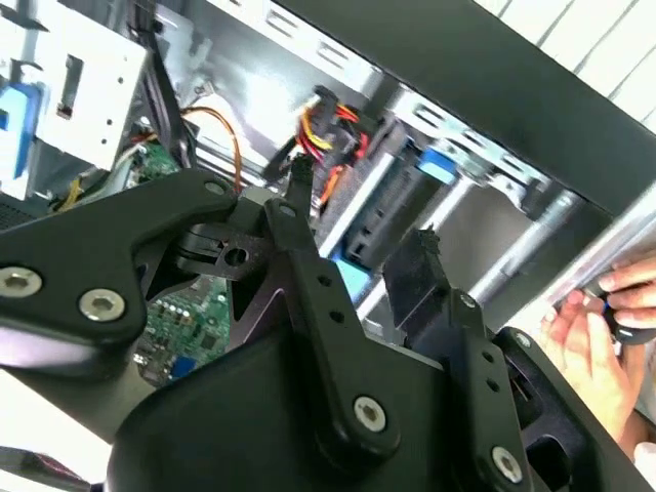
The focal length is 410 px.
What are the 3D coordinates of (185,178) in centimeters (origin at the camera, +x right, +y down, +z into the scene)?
(-3.5, -1.6, 10.0)

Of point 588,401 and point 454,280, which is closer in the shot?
point 454,280

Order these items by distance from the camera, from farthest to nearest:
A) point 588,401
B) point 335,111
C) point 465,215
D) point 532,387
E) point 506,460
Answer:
point 588,401 → point 465,215 → point 335,111 → point 532,387 → point 506,460

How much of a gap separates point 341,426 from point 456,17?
14.8 cm

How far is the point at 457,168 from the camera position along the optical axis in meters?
0.194

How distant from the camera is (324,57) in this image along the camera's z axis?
0.158 metres

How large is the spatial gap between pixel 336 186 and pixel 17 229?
226mm

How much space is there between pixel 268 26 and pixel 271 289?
4.33 inches

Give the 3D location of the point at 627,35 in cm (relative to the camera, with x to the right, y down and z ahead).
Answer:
(23.0, -15.9, 30.7)

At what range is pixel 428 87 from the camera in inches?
6.31

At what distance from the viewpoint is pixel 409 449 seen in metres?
0.069

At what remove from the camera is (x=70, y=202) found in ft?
1.128

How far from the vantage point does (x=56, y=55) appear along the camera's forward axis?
0.545ft

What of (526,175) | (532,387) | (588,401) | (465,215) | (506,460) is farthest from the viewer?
(588,401)

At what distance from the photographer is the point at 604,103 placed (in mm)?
161

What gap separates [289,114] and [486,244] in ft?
0.609

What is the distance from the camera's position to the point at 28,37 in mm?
159

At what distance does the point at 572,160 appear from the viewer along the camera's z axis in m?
0.174

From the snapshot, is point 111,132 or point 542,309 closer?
point 111,132

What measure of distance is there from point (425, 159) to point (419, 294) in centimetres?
8.6

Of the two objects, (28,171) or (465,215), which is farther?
(465,215)

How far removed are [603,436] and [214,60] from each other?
1.072ft

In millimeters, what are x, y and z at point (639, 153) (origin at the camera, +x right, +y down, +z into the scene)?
(133, -39, 171)
